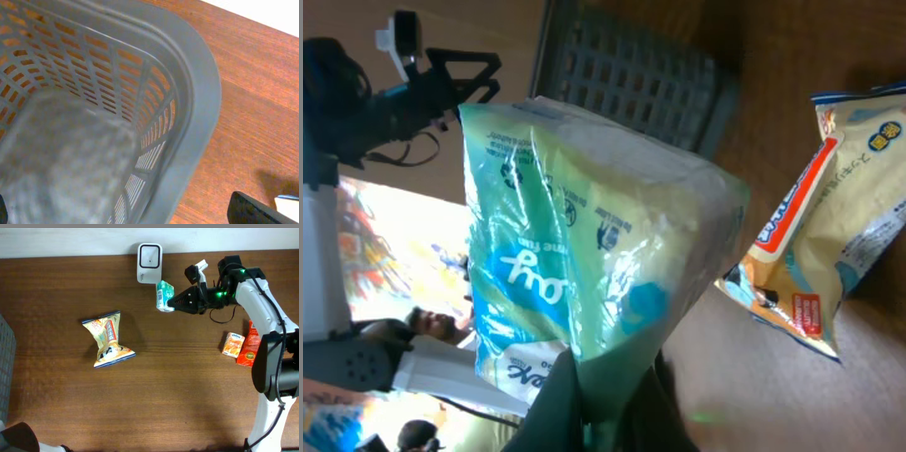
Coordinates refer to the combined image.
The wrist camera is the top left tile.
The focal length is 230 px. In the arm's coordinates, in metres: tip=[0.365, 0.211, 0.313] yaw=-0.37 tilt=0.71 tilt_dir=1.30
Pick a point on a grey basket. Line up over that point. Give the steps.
Grey basket: at (201, 90)
Spot straight below the gripper: (134, 188)
Error right in the picture ≈ 0.049 m
Error up in the picture ≈ 0.066 m
Picture right, in the arm's axes = (cos(yaw), sin(yaw)) = (cos(-0.37), sin(-0.37)) = (0.932, -0.362)
Picture up, in the arm's axes = (-sin(yaw), cos(yaw)) = (0.362, 0.932)
Move = error right × picture right + error up × picture up = 0.049 × (0.932, -0.362) + 0.066 × (0.362, 0.932) = (0.070, 0.044) m
New position = tip + move = (0.365, 0.211) + (0.070, 0.044) = (0.435, 0.255) m
Distance to move = √(0.070² + 0.044²) = 0.083 m
Lined up before the move (within 0.02 m)? 0.083 ≥ 0.02, so no
